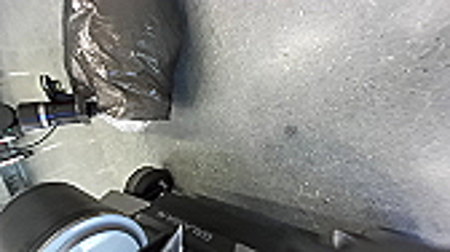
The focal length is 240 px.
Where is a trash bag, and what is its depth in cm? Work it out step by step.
Position in the image: (129, 57)
Edge pixels: (65, 60), (172, 60)
Span in the image = 172 - 65 = 107 px
Actual span ≈ 20.1 cm
Depth = focal length * actual span / span in the image = 240 * 20.1 / 107 = 45.1 cm
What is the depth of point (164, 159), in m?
0.721
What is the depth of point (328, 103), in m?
0.372
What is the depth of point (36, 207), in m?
0.265
